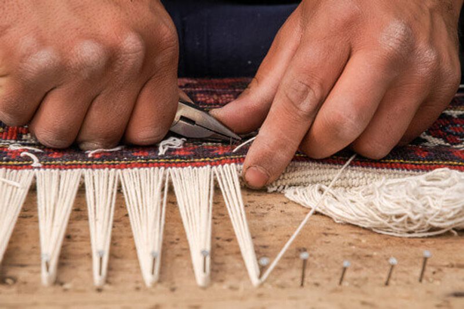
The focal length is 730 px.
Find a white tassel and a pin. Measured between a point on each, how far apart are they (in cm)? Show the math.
White tassel: at (195, 214), depth ≈ 35.6 cm
Pin: at (304, 267), depth ≈ 31.7 cm
Gap in the image plane ≈ 5.3 cm
Depth gap = 35.6 − 31.7 = 3.9 cm
Distance = √(gap in the image plane² + depth gap²) = √(5.3² + 3.9²) = 6.6 cm
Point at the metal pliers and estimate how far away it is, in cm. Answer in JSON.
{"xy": [199, 124], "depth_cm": 43.1}
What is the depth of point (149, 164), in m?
0.398
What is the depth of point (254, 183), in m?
0.385
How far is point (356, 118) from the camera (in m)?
0.382
